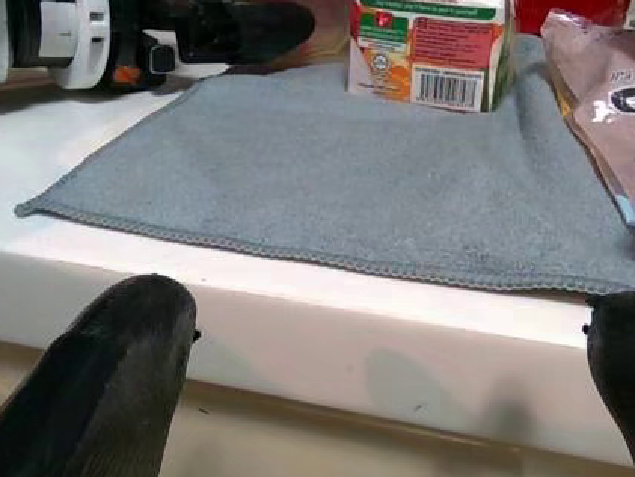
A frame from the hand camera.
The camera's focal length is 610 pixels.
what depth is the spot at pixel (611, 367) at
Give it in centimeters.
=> roughly 9.2 centimeters
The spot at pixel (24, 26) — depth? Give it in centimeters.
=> roughly 24.5 centimeters
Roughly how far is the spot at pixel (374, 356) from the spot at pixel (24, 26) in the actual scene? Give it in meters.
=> roughly 0.193 meters
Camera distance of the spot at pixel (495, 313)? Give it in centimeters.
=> roughly 14.7 centimeters
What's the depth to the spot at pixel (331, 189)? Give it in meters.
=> roughly 0.194 meters
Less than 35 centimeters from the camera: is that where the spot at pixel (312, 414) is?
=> yep
